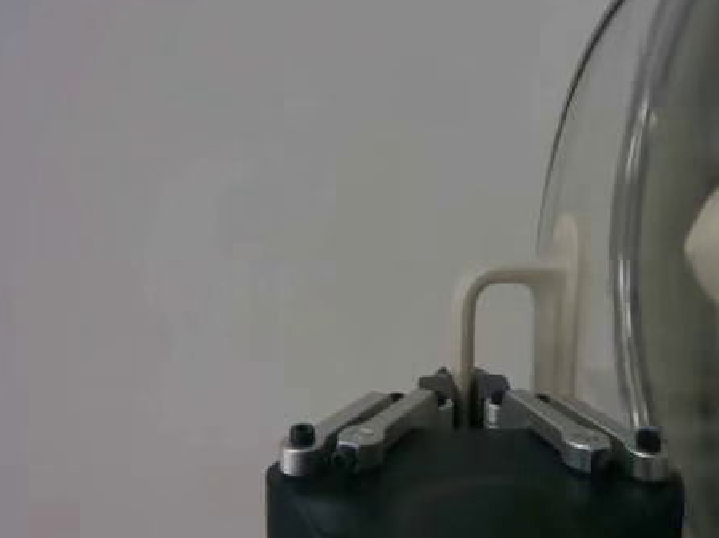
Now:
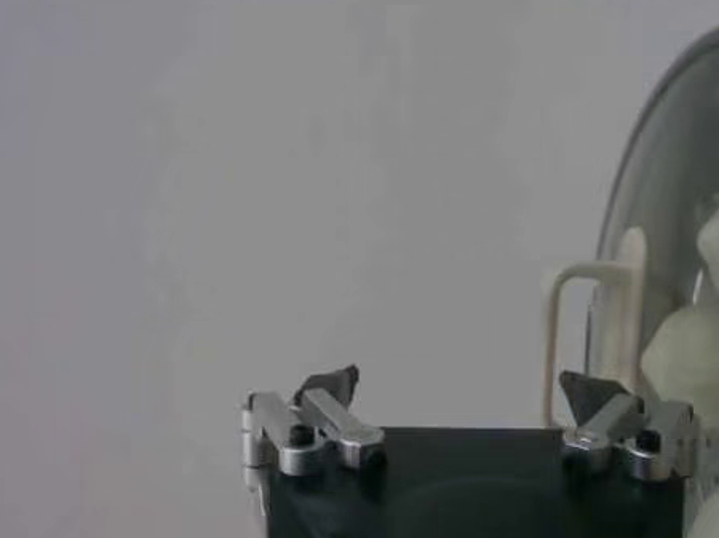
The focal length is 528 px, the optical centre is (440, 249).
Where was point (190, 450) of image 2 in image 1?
[152, 413]
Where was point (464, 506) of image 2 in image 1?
on the gripper
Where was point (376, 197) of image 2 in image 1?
[329, 97]
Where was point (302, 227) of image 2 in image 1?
[245, 142]
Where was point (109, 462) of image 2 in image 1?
[61, 435]
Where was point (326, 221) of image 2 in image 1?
[273, 132]
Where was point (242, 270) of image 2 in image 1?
[180, 202]
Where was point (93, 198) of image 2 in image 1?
out of view
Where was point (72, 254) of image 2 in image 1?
out of view
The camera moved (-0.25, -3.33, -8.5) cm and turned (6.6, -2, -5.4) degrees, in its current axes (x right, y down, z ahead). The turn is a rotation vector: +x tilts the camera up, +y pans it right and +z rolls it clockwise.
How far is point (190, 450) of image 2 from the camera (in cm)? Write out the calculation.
Match in image 1: (152, 413)
Lens distortion: small
With the camera's turn undone = (152, 413) rotated by (-6.6, 2, 5.4) degrees = (147, 450)
Parallax in x = 147 − 190 = -43 px
Pixels from centre = 147 − 440 = -293 px
Depth = (focal length × move right − pixels from centre × move ahead) / parallax = (528 × (-0.25) − (-293) × (-8.5)) / (-43) = (-132 − 2490.5) / (-43) = -2622.5 / (-43) = 61.0 cm
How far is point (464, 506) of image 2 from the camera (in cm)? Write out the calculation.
Match in image 1: it moves with the camera, so can't triangulate
Estimated depth ≈ 13.4 cm
